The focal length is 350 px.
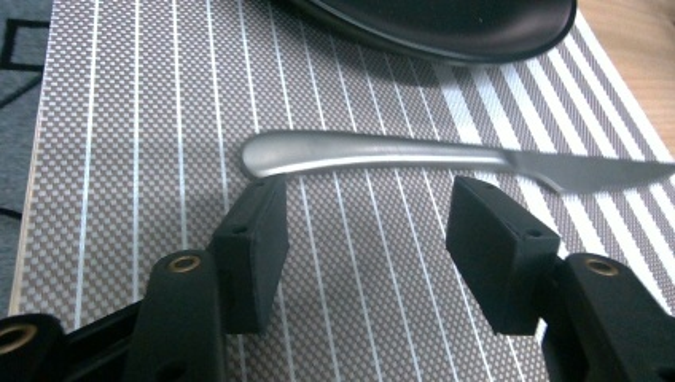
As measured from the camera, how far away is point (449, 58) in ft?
0.44

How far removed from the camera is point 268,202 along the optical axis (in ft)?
0.26

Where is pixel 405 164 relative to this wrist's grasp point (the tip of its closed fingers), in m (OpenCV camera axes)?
(0.017, -0.018, 0.025)

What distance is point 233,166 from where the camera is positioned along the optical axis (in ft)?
0.38

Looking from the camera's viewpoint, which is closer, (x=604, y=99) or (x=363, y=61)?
(x=363, y=61)

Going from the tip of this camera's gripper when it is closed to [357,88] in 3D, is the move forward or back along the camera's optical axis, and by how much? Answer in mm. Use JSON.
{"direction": "forward", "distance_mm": 35}

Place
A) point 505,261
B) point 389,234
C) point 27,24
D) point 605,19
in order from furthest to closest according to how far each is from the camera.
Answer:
point 27,24 → point 605,19 → point 389,234 → point 505,261

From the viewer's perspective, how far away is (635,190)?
17.9 centimetres

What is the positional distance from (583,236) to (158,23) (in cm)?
19.9

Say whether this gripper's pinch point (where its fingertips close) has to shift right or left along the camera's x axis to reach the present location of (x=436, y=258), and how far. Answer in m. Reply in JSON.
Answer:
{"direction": "right", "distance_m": 0.027}

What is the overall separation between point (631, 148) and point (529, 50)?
0.324ft

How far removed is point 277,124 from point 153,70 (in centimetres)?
4.7

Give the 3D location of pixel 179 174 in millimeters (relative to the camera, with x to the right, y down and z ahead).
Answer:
(-50, -5, 109)

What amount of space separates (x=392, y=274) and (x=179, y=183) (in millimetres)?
76

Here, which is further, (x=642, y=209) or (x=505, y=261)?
(x=642, y=209)

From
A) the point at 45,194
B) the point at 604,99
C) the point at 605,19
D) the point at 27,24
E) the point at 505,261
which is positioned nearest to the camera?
the point at 505,261

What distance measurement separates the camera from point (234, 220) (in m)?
0.07

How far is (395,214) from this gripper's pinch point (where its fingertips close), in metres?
0.02

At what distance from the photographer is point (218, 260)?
0.224ft

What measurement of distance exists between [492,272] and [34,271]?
0.11 metres

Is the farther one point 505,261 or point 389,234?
point 389,234

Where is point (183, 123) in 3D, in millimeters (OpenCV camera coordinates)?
(-52, -23, 117)

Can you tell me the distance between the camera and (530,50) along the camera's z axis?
0.502 feet

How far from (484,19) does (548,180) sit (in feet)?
0.29

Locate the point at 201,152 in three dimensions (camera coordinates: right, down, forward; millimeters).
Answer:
(-45, -13, 115)

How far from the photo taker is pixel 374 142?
0.453ft

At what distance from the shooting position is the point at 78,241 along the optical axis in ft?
0.31
